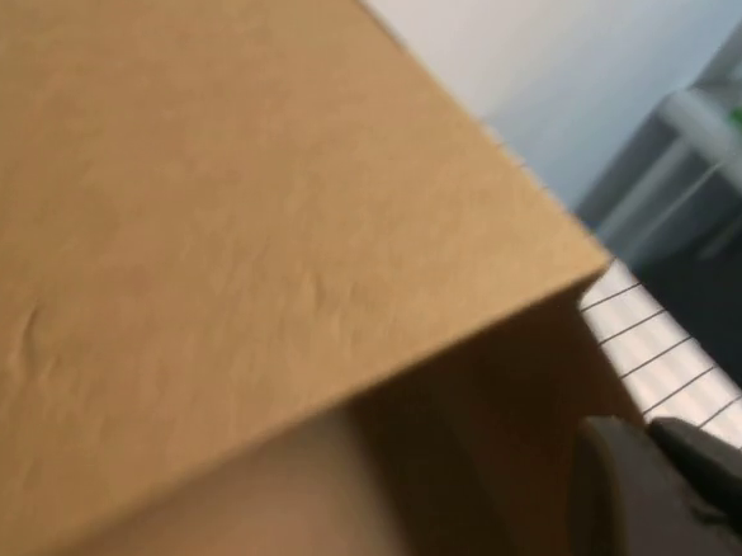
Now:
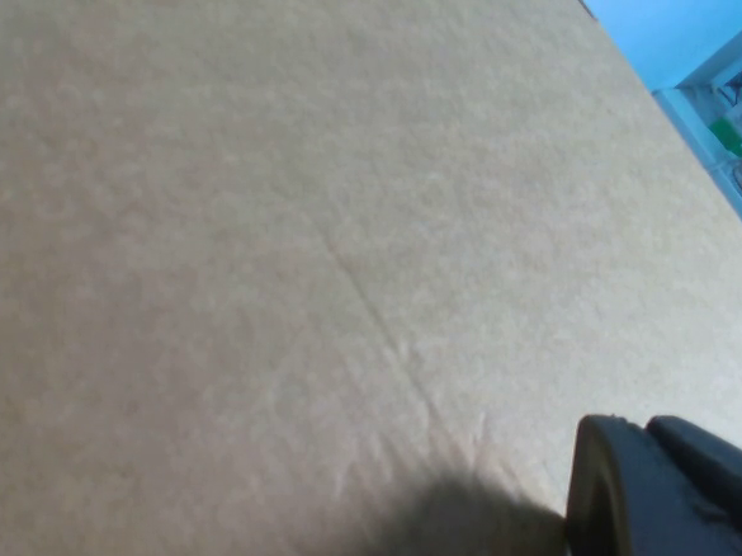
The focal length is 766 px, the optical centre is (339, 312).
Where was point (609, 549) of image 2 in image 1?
on the gripper
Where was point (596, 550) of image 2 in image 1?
on the gripper
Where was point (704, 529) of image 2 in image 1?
on the gripper
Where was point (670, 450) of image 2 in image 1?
on the gripper
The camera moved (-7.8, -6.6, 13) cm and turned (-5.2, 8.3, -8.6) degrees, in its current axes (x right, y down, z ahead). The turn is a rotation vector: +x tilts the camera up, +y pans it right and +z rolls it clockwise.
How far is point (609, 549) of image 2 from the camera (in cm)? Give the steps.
Match in image 1: it moves with the camera, so can't triangulate
Depth ≈ 9.7 cm
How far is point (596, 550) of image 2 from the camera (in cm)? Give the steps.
Match in image 1: it moves with the camera, so can't triangulate
Depth ≈ 10.3 cm
